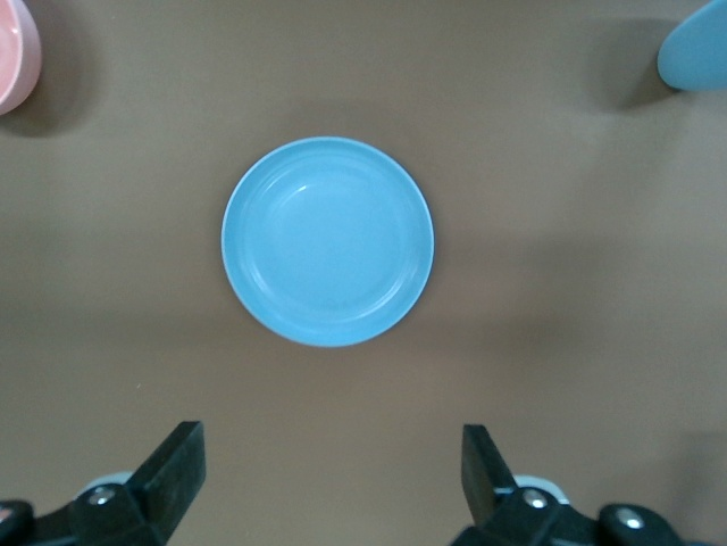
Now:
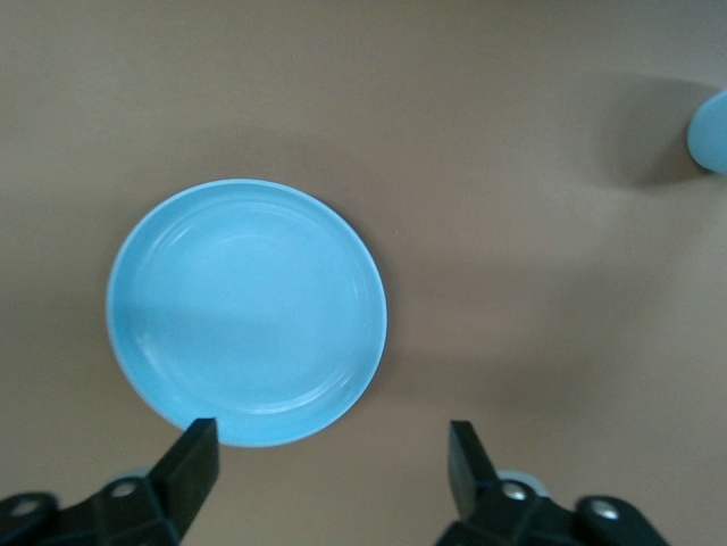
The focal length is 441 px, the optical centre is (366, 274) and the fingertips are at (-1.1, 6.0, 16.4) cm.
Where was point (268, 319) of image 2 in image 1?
[341, 248]
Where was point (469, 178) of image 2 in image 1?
[486, 118]
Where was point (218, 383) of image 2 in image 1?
[308, 303]
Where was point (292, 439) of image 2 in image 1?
[366, 339]
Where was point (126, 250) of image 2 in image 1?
[232, 202]
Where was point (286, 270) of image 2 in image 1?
[351, 207]
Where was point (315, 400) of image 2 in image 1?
[379, 309]
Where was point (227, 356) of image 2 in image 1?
[313, 281]
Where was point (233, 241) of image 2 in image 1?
[309, 188]
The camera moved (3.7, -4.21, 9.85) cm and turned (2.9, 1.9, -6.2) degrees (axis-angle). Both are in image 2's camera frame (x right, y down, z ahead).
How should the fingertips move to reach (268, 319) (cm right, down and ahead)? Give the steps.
Same point in image 1: (341, 248)
Lens distortion: small
Corrected for the turn = (341, 248) rotated by (-2.9, -1.9, 6.2) degrees = (328, 267)
Disparity in x = 328 − 268 = 60 px
Pixels from centre = 328 − 366 = -38 px
Depth = (focal length × move right − pixels from centre × move ahead) / disparity = (441 × 3.7 − (-38) × 9.85) / 60 = (1631.7 − (-374.3)) / 60 = 2006 / 60 = 33.4 cm
Right of the camera = (x − centre x) × depth / focal length = (268 − 366) × 33.4 / 441 = -7.4 cm
Down from the camera = (y − centre y) × depth / focal length = (319 − 274) × 33.4 / 441 = 3.4 cm
From the fingertips = (right, down, depth) − fingertips = (-7.4, 3.4, 33.4) − (-1.1, 6.0, 16.4) = (-6.3, -2.6, 17.0) cm
Between the fingers? no
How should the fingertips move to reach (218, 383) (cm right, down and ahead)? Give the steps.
Same point in image 1: (308, 303)
Lens distortion: small
Corrected for the turn = (308, 303) rotated by (-2.9, -1.9, 6.2) degrees = (289, 318)
Disparity in x = 289 − 218 = 71 px
Pixels from centre = 289 − 366 = -77 px
Depth = (focal length × move right − pixels from centre × move ahead) / disparity = (441 × 3.7 − (-77) × 9.85) / 71 = (1631.7 − (-758.45)) / 71 = 2390.15 / 71 = 33.7 cm
Right of the camera = (x − centre x) × depth / focal length = (218 − 366) × 33.7 / 441 = -11.3 cm
Down from the camera = (y − centre y) × depth / focal length = (383 − 274) × 33.7 / 441 = 8.3 cm
From the fingertips = (right, down, depth) − fingertips = (-11.3, 8.3, 33.7) − (-1.1, 6.0, 16.4) = (-10.2, 2.3, 17.3) cm
Between the fingers? no
